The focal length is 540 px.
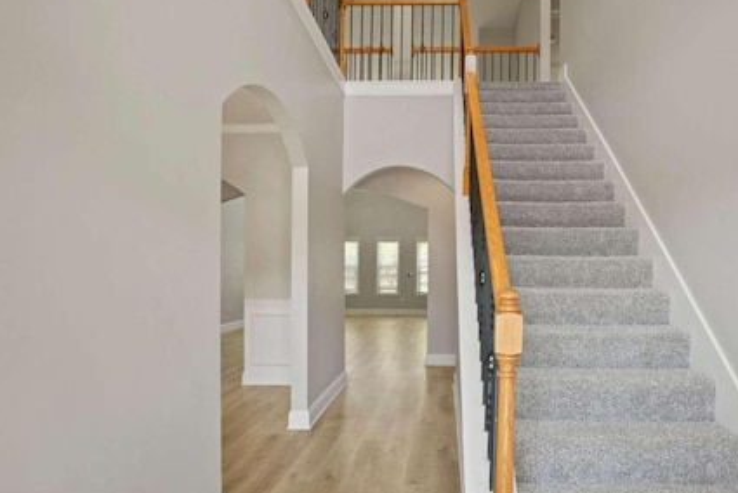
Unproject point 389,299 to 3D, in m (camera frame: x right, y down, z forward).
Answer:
(0.62, 1.44, 14.70)

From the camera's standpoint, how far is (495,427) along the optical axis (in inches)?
68.3

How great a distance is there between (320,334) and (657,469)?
3179mm

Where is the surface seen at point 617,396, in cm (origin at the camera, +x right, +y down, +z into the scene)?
(110, 66, 225)

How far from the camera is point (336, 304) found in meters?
5.33

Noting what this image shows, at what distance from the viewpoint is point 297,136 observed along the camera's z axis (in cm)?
404

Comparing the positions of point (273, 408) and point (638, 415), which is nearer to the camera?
point (638, 415)

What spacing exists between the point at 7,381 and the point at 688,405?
2.45 m

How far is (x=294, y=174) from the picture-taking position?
440 centimetres

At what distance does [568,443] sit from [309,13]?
11.6ft

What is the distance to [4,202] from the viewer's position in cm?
146

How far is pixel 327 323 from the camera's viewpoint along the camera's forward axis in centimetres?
500

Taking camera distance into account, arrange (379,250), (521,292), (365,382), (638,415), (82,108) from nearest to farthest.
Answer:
1. (82,108)
2. (638,415)
3. (521,292)
4. (365,382)
5. (379,250)

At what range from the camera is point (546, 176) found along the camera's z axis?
4015mm

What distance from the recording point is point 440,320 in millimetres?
7105

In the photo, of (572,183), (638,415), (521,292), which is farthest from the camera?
(572,183)

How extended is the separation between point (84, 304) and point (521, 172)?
3083 millimetres

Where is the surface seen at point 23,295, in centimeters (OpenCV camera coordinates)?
(-88, 13, 152)

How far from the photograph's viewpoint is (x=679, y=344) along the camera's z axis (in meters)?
2.44

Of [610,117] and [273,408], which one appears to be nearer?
[610,117]

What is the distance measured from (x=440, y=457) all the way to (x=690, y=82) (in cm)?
272

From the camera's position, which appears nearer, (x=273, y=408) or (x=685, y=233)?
(x=685, y=233)

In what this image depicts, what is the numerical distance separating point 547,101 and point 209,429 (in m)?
4.43
